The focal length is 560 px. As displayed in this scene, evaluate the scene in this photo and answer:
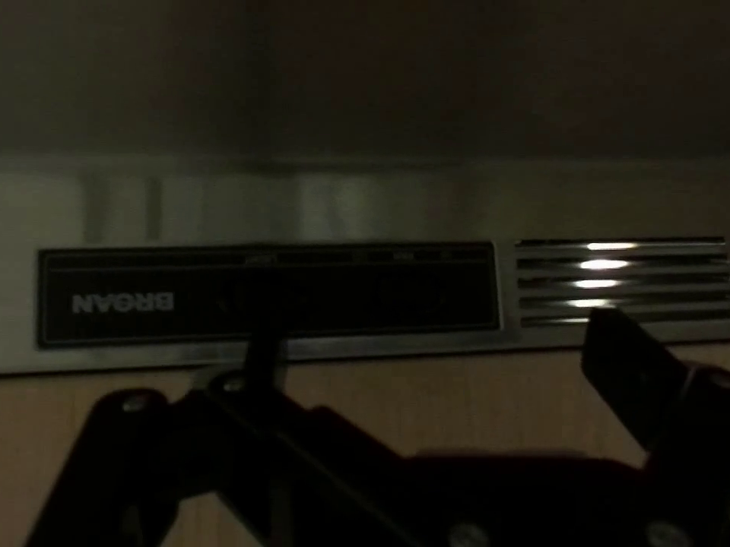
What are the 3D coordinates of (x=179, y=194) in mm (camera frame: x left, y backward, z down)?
(58, -171, -25)

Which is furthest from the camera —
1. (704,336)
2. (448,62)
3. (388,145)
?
(704,336)

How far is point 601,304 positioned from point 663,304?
0.077ft

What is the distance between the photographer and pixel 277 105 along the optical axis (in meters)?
0.159

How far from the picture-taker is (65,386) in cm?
16.1

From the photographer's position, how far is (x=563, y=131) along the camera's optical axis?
185 mm

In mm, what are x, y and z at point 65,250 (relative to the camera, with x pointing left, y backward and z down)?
(90, -162, -7)

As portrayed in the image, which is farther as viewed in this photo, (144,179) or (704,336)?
(704,336)

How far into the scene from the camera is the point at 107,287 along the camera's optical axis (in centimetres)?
16.4

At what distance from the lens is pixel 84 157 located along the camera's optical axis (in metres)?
0.164

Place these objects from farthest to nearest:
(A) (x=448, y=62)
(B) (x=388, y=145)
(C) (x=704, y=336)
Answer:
1. (C) (x=704, y=336)
2. (B) (x=388, y=145)
3. (A) (x=448, y=62)

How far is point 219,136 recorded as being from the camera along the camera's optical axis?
0.544 feet

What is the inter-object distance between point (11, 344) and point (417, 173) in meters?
0.135

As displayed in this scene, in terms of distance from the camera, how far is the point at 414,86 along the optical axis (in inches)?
6.30

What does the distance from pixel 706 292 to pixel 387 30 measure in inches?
5.82

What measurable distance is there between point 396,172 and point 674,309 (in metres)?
0.109

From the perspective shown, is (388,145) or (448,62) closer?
(448,62)

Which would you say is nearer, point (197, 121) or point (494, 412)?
point (197, 121)

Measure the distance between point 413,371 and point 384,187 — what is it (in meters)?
0.061

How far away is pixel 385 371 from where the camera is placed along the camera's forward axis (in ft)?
0.591

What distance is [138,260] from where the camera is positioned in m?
0.166

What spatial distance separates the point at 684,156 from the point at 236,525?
19.7cm

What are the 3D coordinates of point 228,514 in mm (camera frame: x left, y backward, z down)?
(41, -166, 73)
